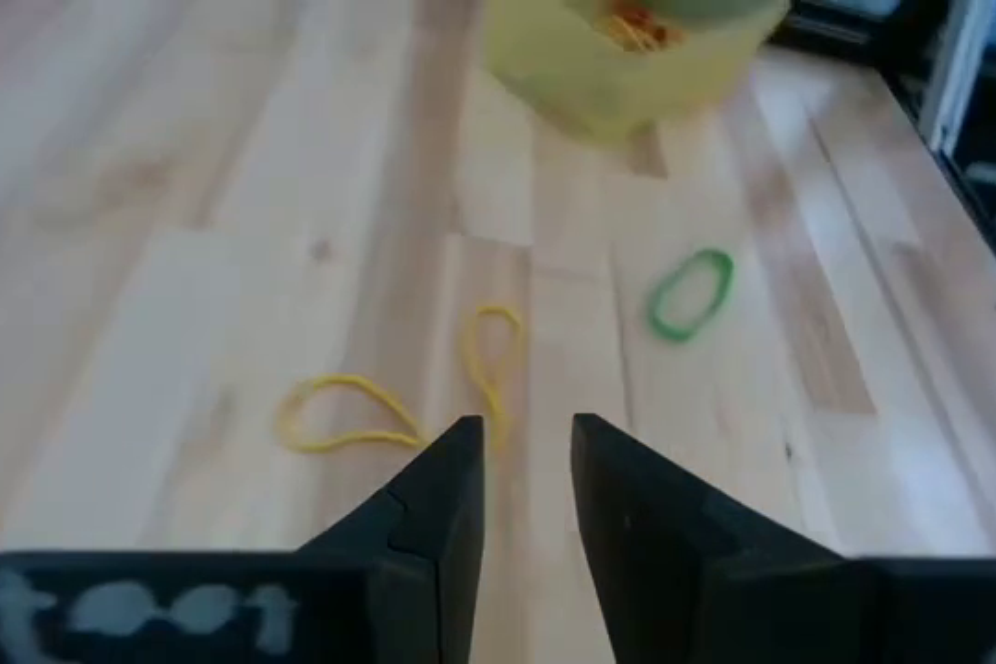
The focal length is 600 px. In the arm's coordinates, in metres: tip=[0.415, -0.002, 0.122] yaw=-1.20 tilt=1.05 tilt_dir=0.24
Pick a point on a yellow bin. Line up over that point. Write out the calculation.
Yellow bin: pixel (596, 85)
Where the gripper would land: (438, 617)
Error right in the image ≈ 0.070 m
Error up in the image ≈ 0.272 m
Image right, in the arm's axes = (cos(yaw), sin(yaw)) = (cos(-1.20), sin(-1.20)) = (0.362, -0.932)
Image up, in the arm's axes = (-sin(yaw), cos(yaw)) = (0.932, 0.362)
Move = error right * image right + error up * image up = 0.070 * (0.362, -0.932) + 0.272 * (0.932, 0.362) = (0.279, 0.033) m
Goal = tip + move = (0.415, -0.002) + (0.279, 0.033) = (0.694, 0.031) m
Length of the move = sqrt(0.279^2 + 0.033^2) = 0.281 m
Lined up before moving (within 0.02 m)? 0.281 >= 0.02, so no
